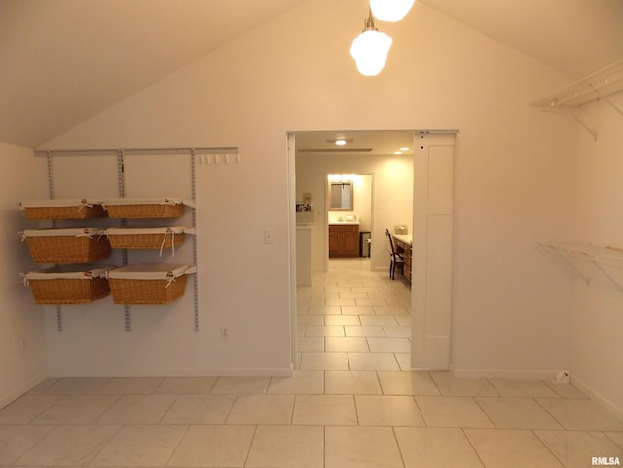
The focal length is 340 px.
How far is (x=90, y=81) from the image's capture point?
95.4 inches

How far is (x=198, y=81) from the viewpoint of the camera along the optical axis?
2.84 metres

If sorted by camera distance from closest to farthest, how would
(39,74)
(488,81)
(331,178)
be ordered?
(39,74) < (488,81) < (331,178)

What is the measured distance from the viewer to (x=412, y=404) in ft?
8.45

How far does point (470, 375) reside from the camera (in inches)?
116

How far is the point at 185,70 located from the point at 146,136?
0.63 m

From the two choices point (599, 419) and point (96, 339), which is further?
point (96, 339)

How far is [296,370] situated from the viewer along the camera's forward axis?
308 cm

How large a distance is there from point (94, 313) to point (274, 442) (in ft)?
6.38

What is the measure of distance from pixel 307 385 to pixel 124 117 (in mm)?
2688

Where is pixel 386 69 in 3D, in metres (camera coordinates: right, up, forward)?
(0.62, 1.35, 2.82)

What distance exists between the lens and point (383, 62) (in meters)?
1.81

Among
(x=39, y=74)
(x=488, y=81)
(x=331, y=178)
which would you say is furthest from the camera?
(x=331, y=178)

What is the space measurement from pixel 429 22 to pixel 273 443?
3316 mm

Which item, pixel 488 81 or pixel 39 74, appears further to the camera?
pixel 488 81

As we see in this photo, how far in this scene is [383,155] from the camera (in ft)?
23.4

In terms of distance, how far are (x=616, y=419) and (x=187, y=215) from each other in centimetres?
351

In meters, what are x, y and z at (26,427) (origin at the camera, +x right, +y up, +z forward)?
(-1.93, -1.31, 2.33)

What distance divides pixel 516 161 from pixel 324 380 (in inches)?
95.5

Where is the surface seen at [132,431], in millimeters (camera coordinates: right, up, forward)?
(-1187, -1310, 2281)

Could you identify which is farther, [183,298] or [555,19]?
[183,298]

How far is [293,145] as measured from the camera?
3016 millimetres

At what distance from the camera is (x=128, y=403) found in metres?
2.61
